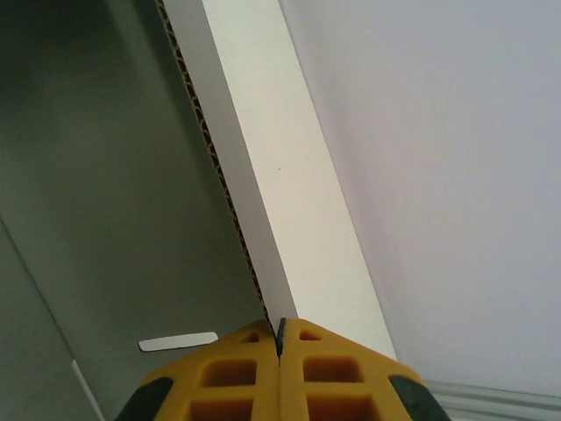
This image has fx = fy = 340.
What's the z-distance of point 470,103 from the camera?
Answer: 349 mm
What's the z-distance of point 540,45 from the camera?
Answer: 304 mm
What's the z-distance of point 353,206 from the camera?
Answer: 461 mm
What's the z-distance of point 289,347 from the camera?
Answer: 75 mm
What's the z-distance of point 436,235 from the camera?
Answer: 429 mm
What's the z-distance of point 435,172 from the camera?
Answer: 396 mm
